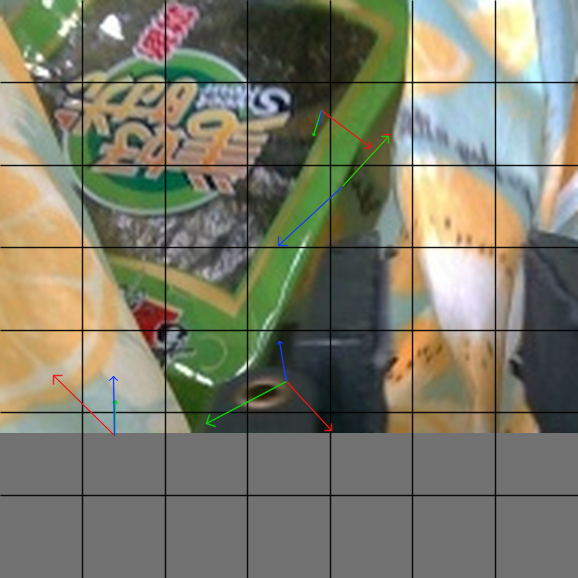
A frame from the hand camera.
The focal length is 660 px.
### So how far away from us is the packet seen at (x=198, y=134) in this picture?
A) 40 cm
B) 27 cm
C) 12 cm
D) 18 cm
D

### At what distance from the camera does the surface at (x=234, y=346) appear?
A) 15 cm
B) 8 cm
A

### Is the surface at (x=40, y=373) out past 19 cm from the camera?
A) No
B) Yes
A

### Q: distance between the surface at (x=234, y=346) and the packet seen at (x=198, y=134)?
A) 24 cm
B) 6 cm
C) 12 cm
B

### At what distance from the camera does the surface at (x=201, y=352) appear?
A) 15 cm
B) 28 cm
A

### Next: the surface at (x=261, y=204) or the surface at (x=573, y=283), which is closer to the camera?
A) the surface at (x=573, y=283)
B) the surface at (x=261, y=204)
A

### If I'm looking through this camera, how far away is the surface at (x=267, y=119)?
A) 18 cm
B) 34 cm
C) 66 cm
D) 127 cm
A

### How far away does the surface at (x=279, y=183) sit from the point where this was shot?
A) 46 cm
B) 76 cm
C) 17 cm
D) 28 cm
C

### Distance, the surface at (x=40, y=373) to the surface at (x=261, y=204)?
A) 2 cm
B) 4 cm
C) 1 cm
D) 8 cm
D

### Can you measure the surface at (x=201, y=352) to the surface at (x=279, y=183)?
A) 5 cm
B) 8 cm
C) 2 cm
A

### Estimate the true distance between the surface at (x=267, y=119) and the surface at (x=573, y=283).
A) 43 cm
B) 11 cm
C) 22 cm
B

